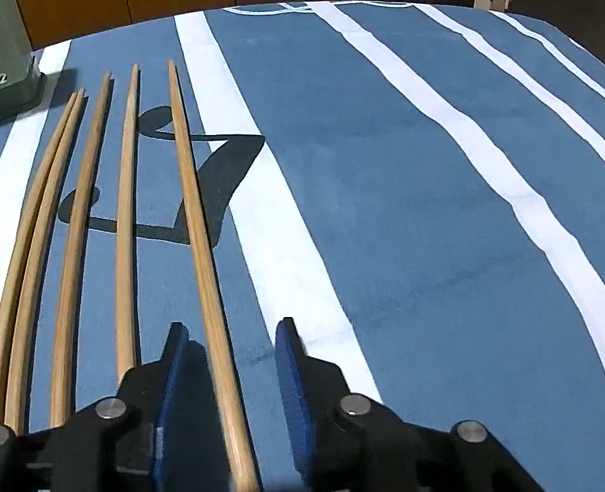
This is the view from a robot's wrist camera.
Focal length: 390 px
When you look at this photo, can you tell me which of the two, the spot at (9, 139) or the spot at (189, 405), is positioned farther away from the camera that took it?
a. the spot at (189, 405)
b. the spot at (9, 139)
b.
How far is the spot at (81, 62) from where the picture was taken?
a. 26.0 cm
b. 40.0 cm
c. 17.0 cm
a.
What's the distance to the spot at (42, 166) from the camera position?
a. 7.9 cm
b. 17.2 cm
b.
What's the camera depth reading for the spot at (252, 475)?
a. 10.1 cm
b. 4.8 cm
a.
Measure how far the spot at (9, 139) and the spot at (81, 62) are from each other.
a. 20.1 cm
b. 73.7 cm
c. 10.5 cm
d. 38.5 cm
c.
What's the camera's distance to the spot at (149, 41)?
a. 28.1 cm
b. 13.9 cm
a.
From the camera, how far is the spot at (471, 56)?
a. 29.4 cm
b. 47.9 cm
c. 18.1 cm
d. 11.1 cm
a.
